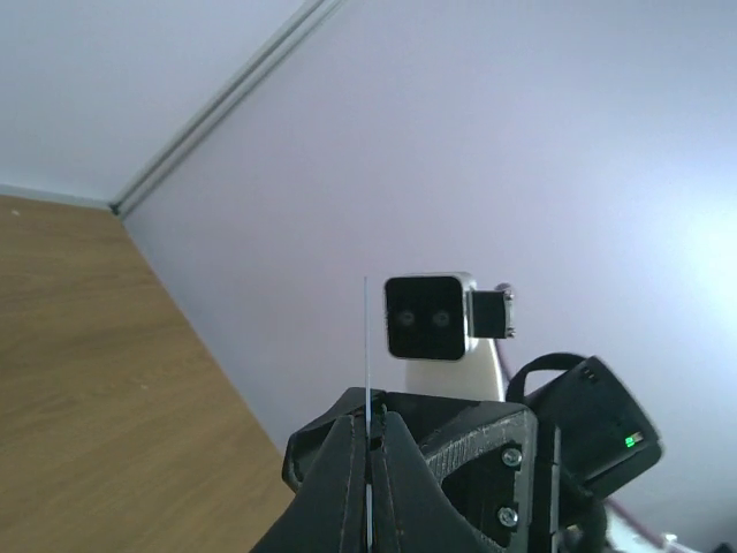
### How much distance separates the camera from the spot at pixel <120, 23>? (in cm)
Around 51.5 centimeters

### Say the depth of the spot at pixel <676, 532>. (in cm)
Around 62.7 centimeters

### At what distance from the camera does the spot at pixel <666, 514> appear? (in cm)
Around 62.9 centimeters

### From the camera, how far is the spot at pixel <493, 424>? (in cm)
Around 16.0 centimeters

### Could you estimate how far the spot at pixel <502, 159> is from the camera? (in cm)
Around 65.7 centimeters

### For this image, determine the depth of the spot at pixel <229, 256>. (in cm)
Around 76.3 centimeters

### Tell me the distance from the viewpoint to the spot at pixel <485, 521>. (in cm)
Around 16.5 centimeters

### Based on this photo, what's the distance between the spot at pixel <229, 256> and the spot at pixel <666, 514>? (in cm)
Around 76.3 centimeters

